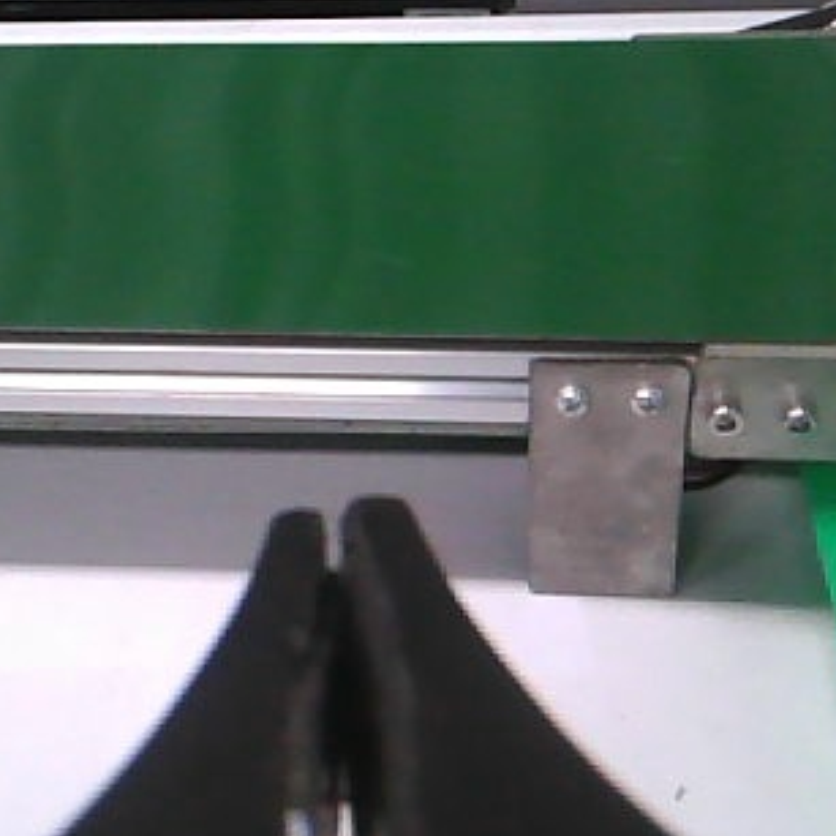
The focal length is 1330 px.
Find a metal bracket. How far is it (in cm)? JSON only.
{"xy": [605, 418], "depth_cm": 28.7}
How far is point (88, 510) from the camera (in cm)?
35.5
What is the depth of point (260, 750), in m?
0.08
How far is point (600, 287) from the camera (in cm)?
30.1
